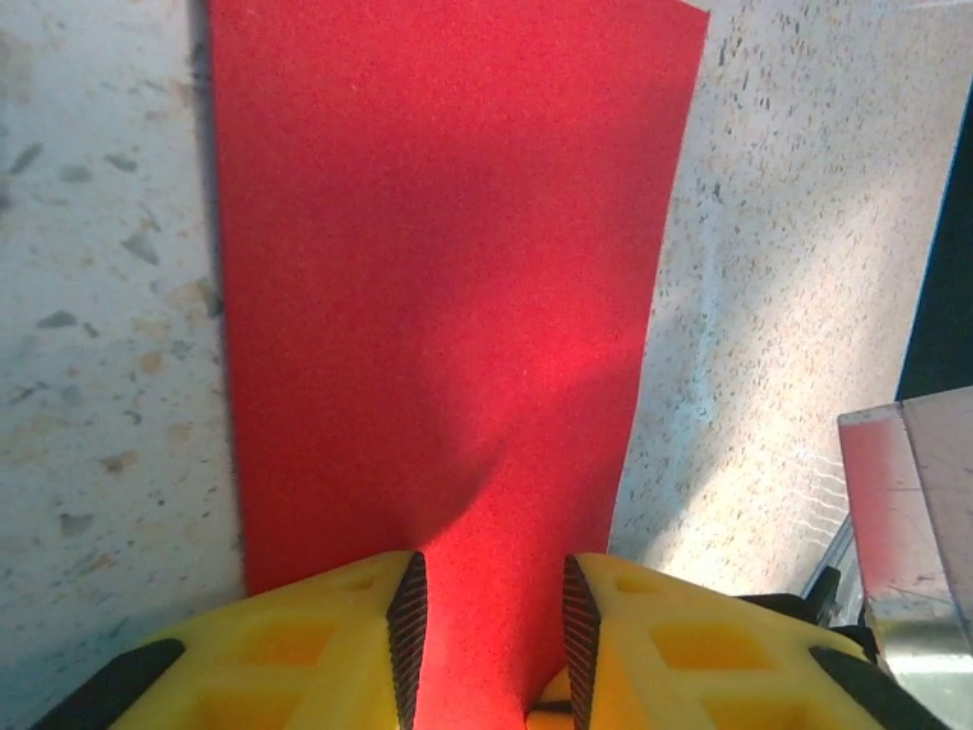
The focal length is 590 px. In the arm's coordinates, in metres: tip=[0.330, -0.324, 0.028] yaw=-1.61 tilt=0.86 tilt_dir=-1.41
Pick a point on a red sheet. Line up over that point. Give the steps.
Red sheet: at (447, 171)
Where the gripper would land: (434, 546)
Offset right in the image ≈ 0.004 m
Offset up in the image ≈ 0.061 m
Image right, in the arm's axes = (cos(yaw), sin(yaw)) = (cos(-1.61), sin(-1.61)) = (-0.039, -0.999)
Image up, in the arm's axes = (-sin(yaw), cos(yaw)) = (0.999, -0.039)
Move = offset right × image right + offset up × image up = 0.004 × (-0.039, -0.999) + 0.061 × (0.999, -0.039) = (0.061, -0.006) m
New position = tip + move = (0.330, -0.324) + (0.061, -0.006) = (0.391, -0.330) m
Length of the move = √(0.061² + (-0.006)²) = 0.061 m
Lined up before moving (within 0.02 m)? 0.061 ≥ 0.02, so no
